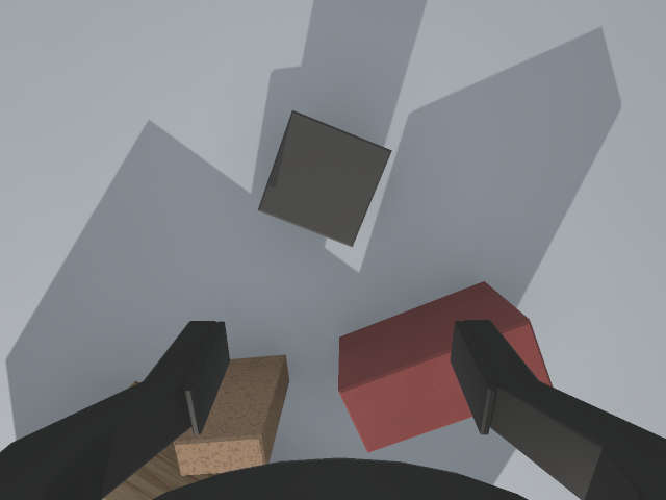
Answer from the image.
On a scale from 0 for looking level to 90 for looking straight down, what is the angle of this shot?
approximately 77°

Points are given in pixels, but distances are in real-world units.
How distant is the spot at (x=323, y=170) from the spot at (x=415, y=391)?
approximately 78mm

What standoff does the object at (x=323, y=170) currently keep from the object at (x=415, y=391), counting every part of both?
approximately 41mm

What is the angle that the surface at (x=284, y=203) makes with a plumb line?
approximately 90°

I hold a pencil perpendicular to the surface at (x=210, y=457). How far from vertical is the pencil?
approximately 0°

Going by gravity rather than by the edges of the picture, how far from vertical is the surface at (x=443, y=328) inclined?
approximately 0°

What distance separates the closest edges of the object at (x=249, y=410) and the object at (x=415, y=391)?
approximately 25mm

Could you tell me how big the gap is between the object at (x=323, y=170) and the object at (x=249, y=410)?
approximately 62mm

